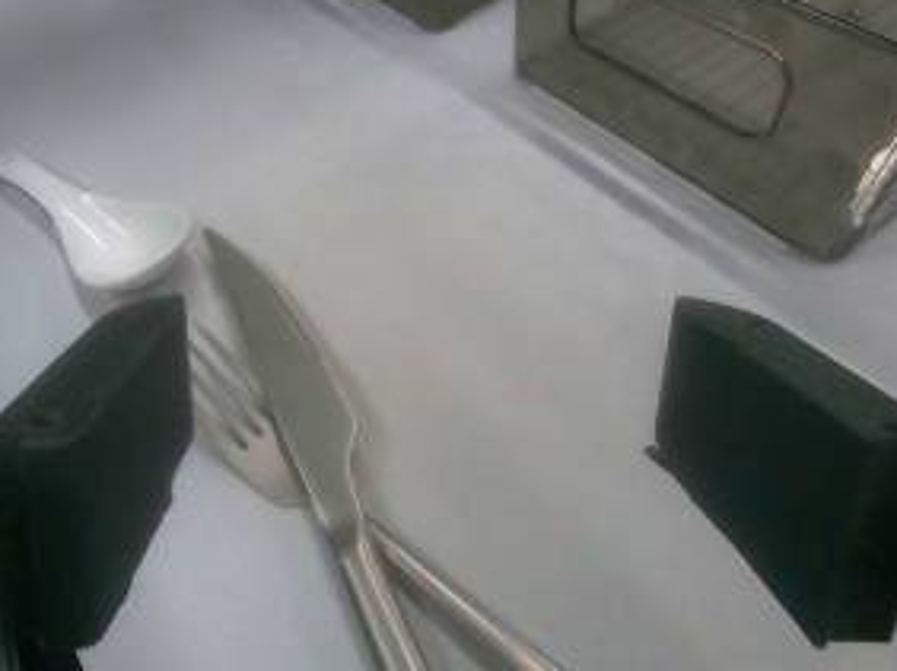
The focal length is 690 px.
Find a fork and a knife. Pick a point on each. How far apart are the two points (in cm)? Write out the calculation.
Fork: pixel (233, 415), depth ≈ 21.4 cm
Knife: pixel (310, 405), depth ≈ 20.2 cm
Gap across the image ≈ 2.5 cm
Depth gap = 21.4 − 20.2 = 1.2 cm
Straight-line distance = √(gap across the image² + depth gap²) = √(2.5² + 1.2²) = 2.8 cm
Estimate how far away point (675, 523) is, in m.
0.179
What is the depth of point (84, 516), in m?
0.067
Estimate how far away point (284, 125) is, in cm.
29.9
